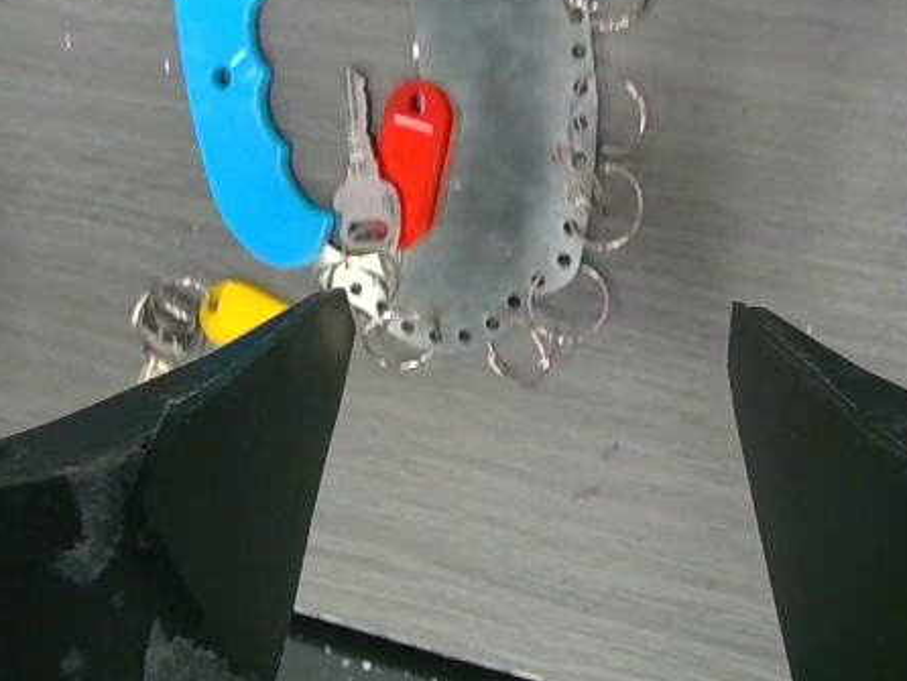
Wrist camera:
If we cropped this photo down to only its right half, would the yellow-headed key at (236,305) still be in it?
no
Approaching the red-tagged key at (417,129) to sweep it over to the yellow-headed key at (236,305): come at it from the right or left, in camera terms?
right
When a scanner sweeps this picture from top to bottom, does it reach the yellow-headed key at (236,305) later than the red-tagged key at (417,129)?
yes
